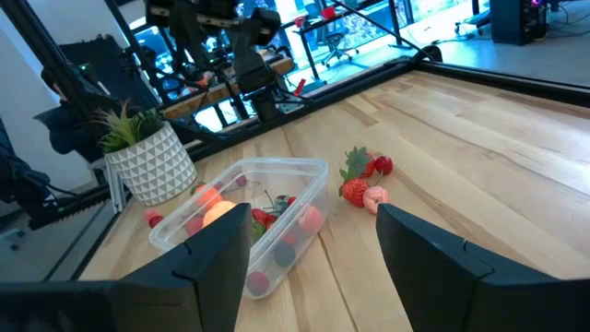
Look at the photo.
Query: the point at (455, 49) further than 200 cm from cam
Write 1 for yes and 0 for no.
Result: 1
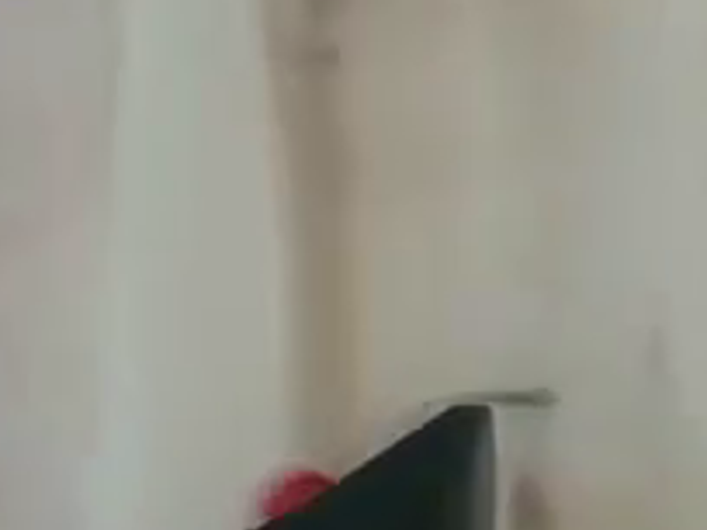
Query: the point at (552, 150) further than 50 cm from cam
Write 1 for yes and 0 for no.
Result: 0
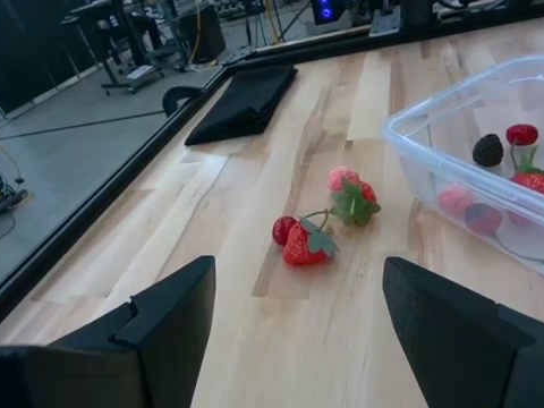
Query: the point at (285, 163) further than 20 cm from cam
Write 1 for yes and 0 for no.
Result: 1
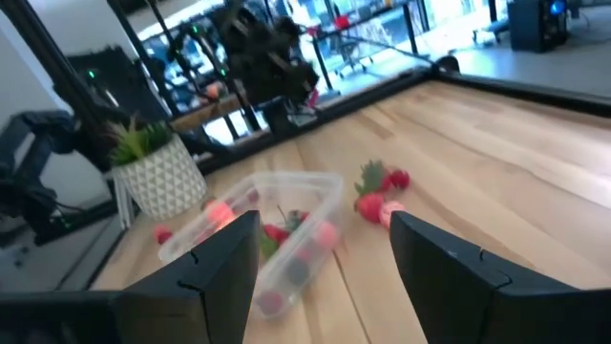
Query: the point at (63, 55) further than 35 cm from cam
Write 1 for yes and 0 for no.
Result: 1
